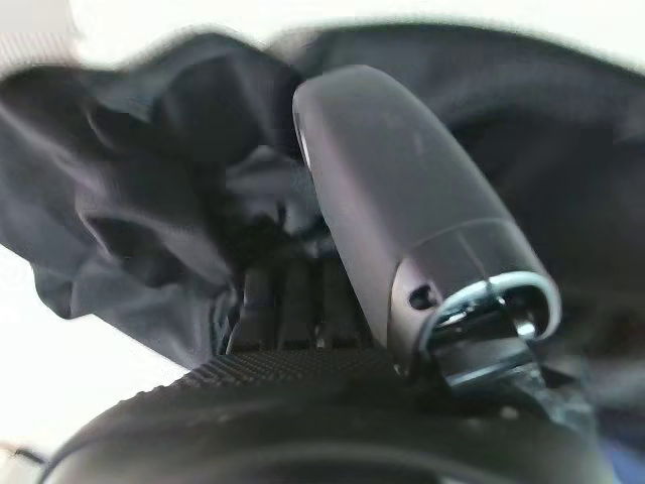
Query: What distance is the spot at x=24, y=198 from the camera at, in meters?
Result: Roughly 0.150 m.
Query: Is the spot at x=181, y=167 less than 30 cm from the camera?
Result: Yep.
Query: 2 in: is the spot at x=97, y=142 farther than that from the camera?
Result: Yep.
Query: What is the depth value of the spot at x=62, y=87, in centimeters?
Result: It's about 13.9 cm away.
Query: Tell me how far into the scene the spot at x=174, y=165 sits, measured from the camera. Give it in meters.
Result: Looks like 0.142 m.
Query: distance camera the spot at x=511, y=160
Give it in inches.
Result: The spot at x=511, y=160 sits about 5.2 in away.
